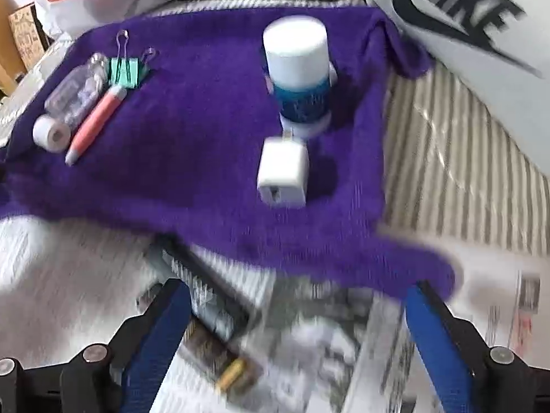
Input: I'm curious how wide the white charger plug is. Measure in inches.
Output: 1.1in
Input: longest dimension the white charger plug
Measure in inches.
Output: 1.6in
Input: Tell me the distance between the grey Nike bag at (x=542, y=3) and the white charger plug at (x=284, y=174). Measure in inches.
Output: 7.3in
Input: What is the distance between the camera and the white charger plug (inches)?
Output: 7.4in
Input: How far away from the viewer does the blue-and-white bottle sit (inches)?
Output: 7.0in
